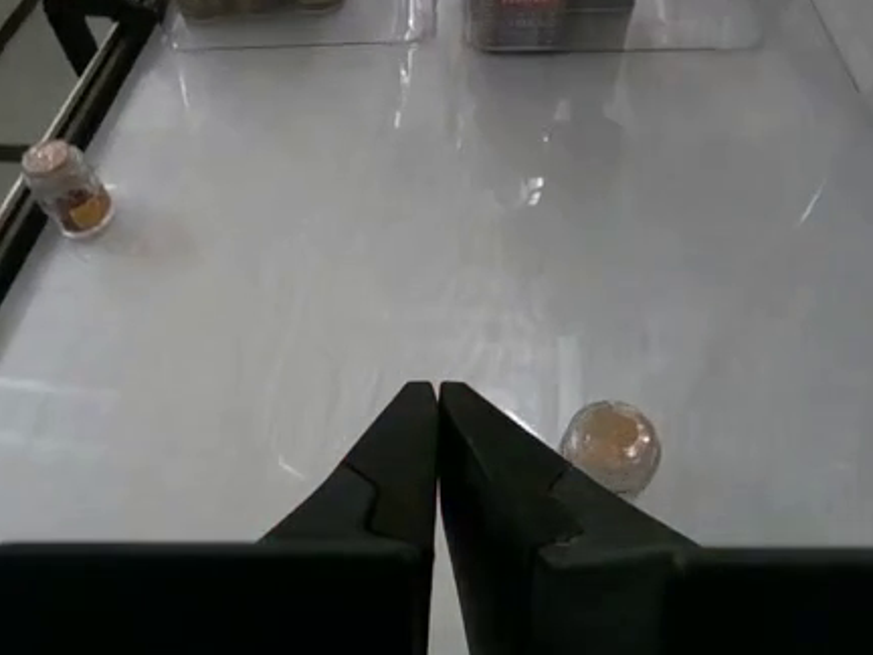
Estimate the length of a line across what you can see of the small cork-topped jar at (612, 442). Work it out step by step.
Actual size: about 3.8 cm
Edge pixels: (573, 416), (654, 470)
Size in the image = sqrt((654 - 573)^2 + (470 - 416)^2) = 97 px
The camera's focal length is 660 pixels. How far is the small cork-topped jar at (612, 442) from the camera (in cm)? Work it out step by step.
Distance = focal length * actual size / size in the image = 660 * 3.8 / 97 = 25.9 cm
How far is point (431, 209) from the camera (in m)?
0.425
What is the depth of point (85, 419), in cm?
36.5
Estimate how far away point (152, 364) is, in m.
0.380
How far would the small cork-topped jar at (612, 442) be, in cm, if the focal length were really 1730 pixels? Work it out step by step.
Distance = focal length * actual size / size in the image = 1730 * 3.8 / 97 = 67.8 cm
